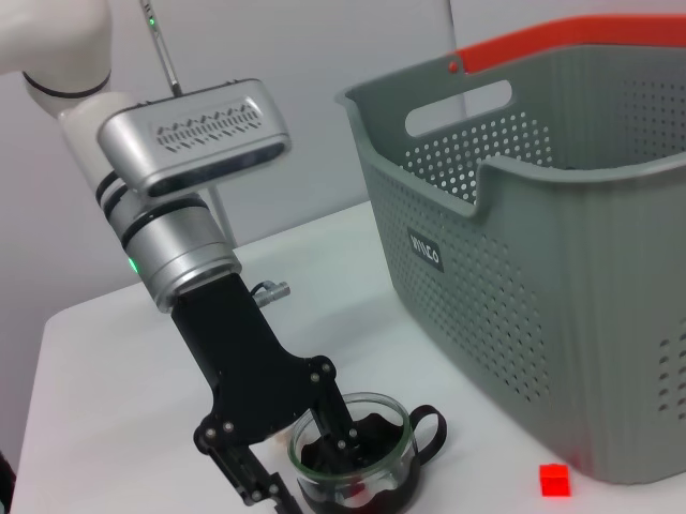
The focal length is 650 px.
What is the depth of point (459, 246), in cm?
41.0
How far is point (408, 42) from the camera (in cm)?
84.3
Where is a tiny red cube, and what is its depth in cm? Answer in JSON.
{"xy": [553, 473], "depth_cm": 37.5}
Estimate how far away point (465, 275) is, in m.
0.417
